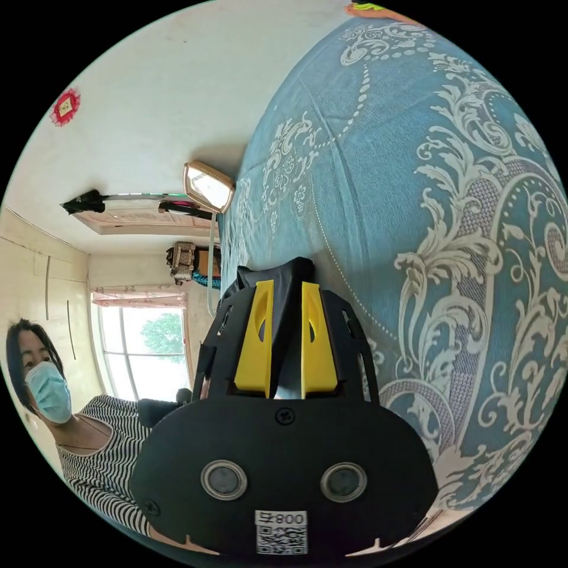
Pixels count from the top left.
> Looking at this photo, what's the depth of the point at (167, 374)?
approximately 3059 mm
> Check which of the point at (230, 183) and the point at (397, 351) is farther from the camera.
the point at (230, 183)
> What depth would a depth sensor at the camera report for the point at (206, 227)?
approximately 2224 mm
